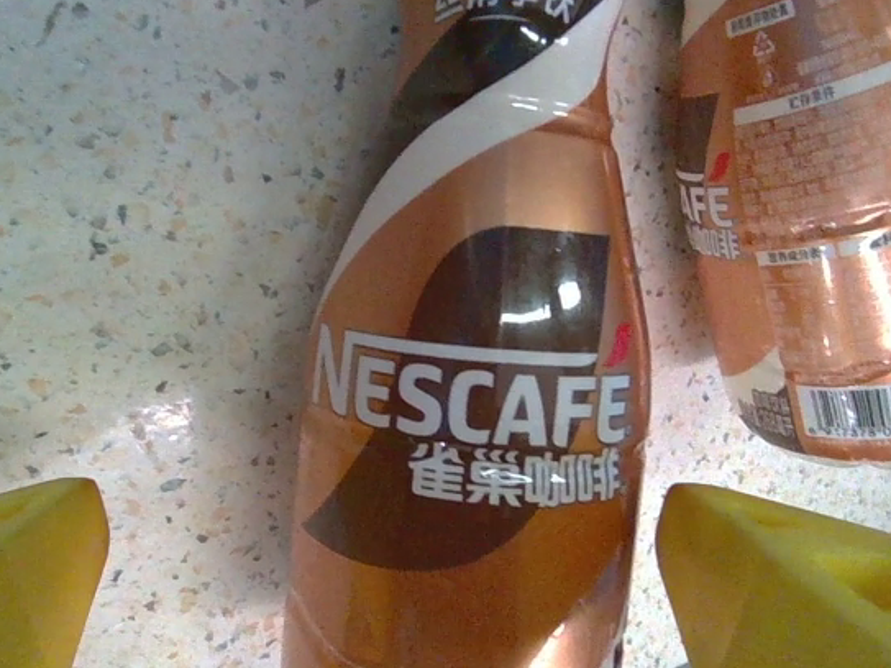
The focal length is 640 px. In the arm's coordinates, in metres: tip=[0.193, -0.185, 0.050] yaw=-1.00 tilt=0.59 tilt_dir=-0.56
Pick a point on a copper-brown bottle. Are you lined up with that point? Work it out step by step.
Copper-brown bottle: at (486, 383)
Where the gripper would land: (379, 517)
Offset right in the picture ≈ 0.011 m
Offset up in the picture ≈ 0.023 m
Picture right, in the arm's axes = (cos(yaw), sin(yaw)) = (cos(-1.00), sin(-1.00)) = (0.540, -0.841)
Picture up, in the arm's axes = (-sin(yaw), cos(yaw)) = (0.841, 0.540)
Move = offset right · picture right + offset up · picture up = 0.011 · (0.540, -0.841) + 0.023 · (0.841, 0.540) = (0.025, 0.003) m
Goal = tip + move = (0.193, -0.185) + (0.025, 0.003) = (0.218, -0.182) m
Length of the move = √(0.025² + 0.003²) = 0.025 m
Lined up (within 0.02 m)? 0.025 ≥ 0.02, so no
